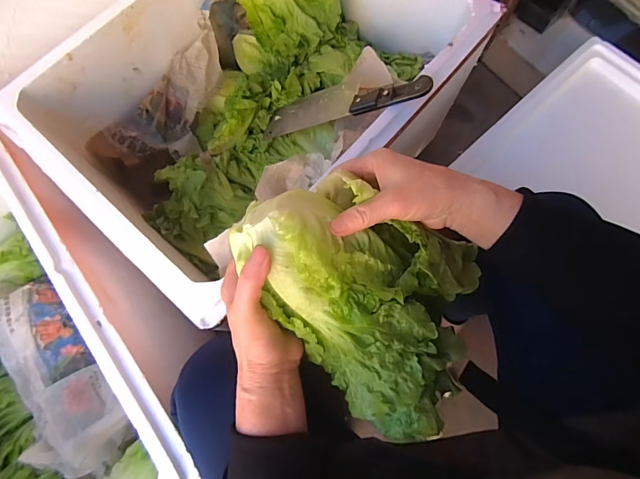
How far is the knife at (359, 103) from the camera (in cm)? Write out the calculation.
Edge pixels: (269, 123), (433, 80)
Real size across the view ≈ 24.7 cm
Size in pixels = √((433 - 269)² + (123 - 80)²) = 170 px
Focal length ≈ 400 px
Distance = focal length · real size / size in pixels = 400 · 24.7 / 170 = 58.1 cm
